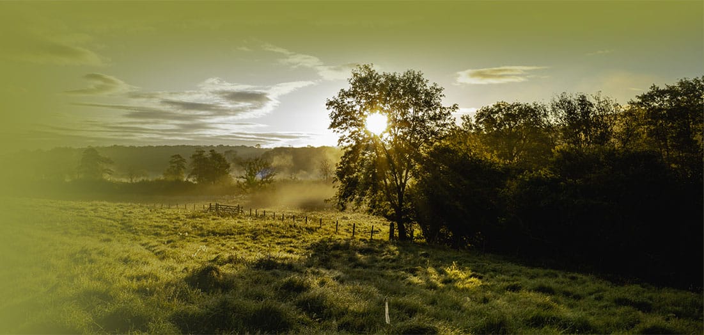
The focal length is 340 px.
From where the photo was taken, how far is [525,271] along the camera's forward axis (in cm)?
1867

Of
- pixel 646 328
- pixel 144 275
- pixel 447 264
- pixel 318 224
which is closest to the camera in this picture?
pixel 646 328

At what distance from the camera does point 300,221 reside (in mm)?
39125

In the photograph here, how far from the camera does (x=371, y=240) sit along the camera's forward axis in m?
30.8

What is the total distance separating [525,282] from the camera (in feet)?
49.4

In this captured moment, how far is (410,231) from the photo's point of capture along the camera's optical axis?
113 ft

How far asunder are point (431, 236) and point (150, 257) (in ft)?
75.2

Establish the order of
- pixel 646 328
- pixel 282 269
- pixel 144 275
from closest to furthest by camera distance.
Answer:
pixel 646 328, pixel 144 275, pixel 282 269

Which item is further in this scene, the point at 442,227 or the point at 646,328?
the point at 442,227

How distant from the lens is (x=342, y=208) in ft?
109

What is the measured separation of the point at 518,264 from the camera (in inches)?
845

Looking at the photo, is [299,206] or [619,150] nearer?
[619,150]

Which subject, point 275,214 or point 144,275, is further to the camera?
point 275,214

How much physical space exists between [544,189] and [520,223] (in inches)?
117

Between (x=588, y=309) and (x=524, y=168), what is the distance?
1936 centimetres

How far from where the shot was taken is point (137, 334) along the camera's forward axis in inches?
281

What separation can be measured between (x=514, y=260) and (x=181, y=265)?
802 inches

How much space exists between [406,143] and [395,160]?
1946 millimetres

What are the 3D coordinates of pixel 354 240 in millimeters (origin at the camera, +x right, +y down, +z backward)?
(222, 6319, -29875)

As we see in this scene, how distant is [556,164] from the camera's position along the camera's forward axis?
23.7m

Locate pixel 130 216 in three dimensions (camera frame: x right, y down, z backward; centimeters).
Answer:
(-2219, 492, -3447)

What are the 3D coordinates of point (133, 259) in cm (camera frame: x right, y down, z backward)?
(-933, 393, -1471)

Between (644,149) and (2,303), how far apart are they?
2907cm
